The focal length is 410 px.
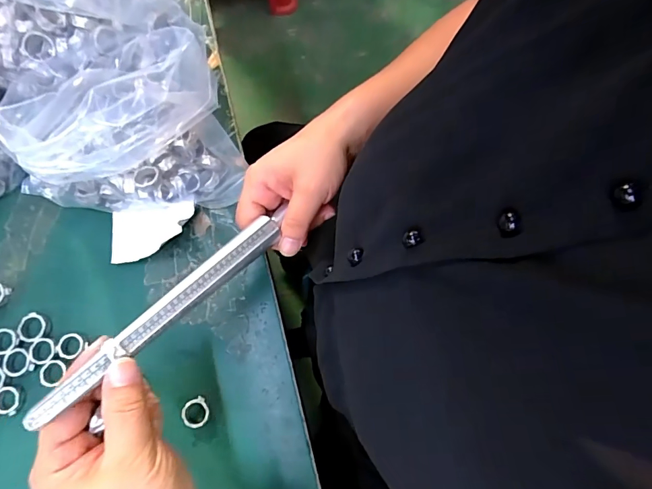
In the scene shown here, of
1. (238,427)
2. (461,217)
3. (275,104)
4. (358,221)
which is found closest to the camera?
(461,217)

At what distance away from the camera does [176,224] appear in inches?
13.09

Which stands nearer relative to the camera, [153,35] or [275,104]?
[153,35]

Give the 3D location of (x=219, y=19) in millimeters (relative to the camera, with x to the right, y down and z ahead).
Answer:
(-323, -679, 1233)

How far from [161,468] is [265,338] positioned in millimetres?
132

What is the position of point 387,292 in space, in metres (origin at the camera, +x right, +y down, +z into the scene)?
(0.032, 0.025, 0.213)

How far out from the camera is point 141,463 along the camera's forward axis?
217mm

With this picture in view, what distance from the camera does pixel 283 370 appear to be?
1.100ft

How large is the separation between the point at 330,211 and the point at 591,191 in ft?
0.662

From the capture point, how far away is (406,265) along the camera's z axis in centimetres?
20.4

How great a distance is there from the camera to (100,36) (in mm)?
340

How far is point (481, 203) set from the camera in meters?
0.190

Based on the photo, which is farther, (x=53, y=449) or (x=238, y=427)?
(x=238, y=427)

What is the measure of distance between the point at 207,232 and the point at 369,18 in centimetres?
118.1

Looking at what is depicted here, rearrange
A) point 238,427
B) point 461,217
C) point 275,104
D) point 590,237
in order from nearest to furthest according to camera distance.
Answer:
point 590,237 < point 461,217 < point 238,427 < point 275,104

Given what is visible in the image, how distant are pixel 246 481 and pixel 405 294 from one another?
0.215 m

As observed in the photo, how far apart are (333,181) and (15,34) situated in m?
0.282

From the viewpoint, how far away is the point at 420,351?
7.66 inches

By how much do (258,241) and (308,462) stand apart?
174mm

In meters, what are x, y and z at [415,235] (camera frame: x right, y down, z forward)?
(0.045, -0.005, 0.205)

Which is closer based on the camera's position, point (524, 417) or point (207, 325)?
point (524, 417)

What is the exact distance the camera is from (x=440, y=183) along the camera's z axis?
209 mm

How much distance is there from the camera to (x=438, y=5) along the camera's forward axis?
1348mm
